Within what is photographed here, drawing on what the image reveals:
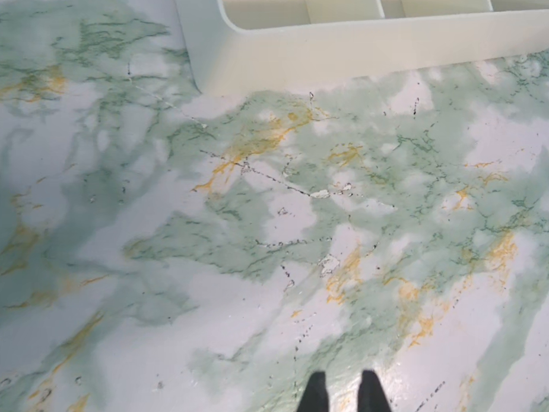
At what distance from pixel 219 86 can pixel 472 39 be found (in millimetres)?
148

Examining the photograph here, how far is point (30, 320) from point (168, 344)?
5.2cm

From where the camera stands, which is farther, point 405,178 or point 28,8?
point 405,178

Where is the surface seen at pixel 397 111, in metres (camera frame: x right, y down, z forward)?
(0.079, -0.056, 0.241)

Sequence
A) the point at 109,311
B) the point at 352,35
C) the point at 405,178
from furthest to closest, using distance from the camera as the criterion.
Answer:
1. the point at 405,178
2. the point at 109,311
3. the point at 352,35

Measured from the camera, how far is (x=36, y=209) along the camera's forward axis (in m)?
0.180

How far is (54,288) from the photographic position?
0.180m

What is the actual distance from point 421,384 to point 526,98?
0.214 metres

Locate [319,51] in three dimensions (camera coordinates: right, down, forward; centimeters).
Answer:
(2.0, -6.5, 17.3)

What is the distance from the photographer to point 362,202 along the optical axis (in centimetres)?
22.7

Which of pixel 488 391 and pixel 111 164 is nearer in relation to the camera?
pixel 111 164

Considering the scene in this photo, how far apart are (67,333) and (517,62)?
32.9 cm

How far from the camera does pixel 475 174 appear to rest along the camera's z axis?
257 millimetres

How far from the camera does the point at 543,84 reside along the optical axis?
0.291 meters

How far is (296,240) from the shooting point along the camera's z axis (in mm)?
213

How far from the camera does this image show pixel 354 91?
0.233 meters

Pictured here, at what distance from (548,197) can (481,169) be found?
7.0 cm

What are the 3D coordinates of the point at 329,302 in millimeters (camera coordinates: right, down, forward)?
(31, 47, 216)

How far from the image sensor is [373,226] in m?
0.228

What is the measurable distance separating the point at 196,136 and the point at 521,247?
230 mm

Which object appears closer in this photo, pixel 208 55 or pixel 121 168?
pixel 208 55

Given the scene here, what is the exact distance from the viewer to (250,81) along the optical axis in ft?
0.635

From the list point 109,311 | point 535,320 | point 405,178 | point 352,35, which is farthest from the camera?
point 535,320
